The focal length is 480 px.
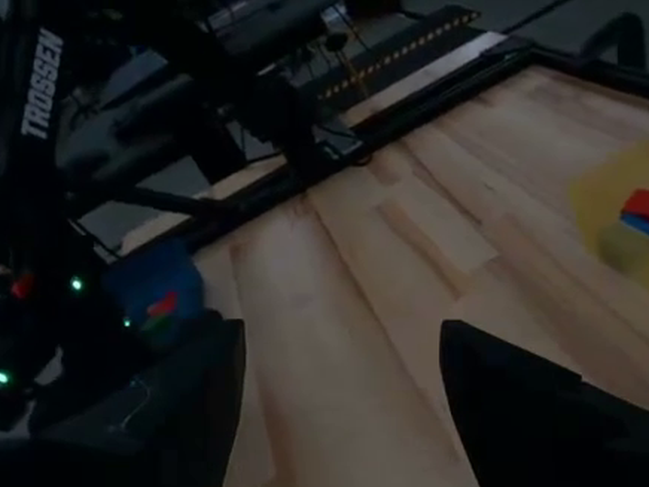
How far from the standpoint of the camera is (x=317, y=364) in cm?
47.3

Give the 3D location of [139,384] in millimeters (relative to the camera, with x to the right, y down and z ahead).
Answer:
(-28, 21, 71)

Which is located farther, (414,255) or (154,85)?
(154,85)

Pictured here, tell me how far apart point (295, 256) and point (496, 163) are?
26.9 centimetres

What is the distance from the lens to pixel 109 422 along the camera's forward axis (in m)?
0.060

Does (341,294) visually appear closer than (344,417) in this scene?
No

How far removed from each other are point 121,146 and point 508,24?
2.694 m

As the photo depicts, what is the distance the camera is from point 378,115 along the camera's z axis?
30.98 inches

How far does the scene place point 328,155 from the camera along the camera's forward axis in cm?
73.2

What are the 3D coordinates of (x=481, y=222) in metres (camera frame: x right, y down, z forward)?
(0.167, -0.022, 0.529)

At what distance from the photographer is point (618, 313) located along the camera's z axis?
0.390 metres

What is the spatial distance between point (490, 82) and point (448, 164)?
0.193m

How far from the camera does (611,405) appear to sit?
69 mm

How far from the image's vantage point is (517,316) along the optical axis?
424mm

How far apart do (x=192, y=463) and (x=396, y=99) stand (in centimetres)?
80.3

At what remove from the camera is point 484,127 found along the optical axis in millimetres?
663

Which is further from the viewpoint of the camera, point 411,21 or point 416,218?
point 411,21

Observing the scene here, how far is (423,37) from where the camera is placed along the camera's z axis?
10.869 feet

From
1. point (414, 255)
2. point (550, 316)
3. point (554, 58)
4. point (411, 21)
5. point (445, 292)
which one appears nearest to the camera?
point (550, 316)

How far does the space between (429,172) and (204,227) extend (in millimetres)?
347

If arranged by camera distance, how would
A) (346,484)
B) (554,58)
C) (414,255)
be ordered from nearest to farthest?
(346,484)
(414,255)
(554,58)

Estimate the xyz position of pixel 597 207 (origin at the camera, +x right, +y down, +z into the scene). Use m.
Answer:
(0.240, -0.031, 0.439)

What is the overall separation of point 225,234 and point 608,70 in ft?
1.811
